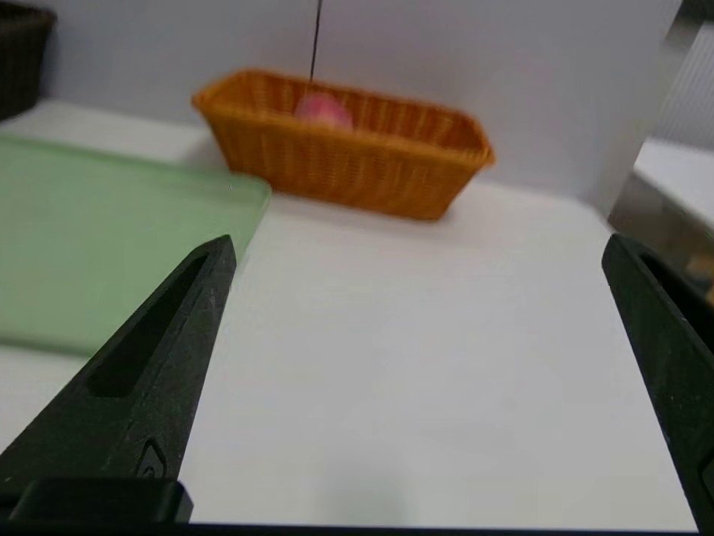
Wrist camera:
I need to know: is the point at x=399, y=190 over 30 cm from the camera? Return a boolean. true
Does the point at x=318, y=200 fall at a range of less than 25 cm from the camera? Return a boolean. false
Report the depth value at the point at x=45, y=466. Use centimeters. around 6.2 cm
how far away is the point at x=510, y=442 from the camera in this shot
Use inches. around 11.4 in
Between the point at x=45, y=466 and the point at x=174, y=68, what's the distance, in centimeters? around 63.0 cm
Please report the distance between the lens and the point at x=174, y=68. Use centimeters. around 60.1 cm
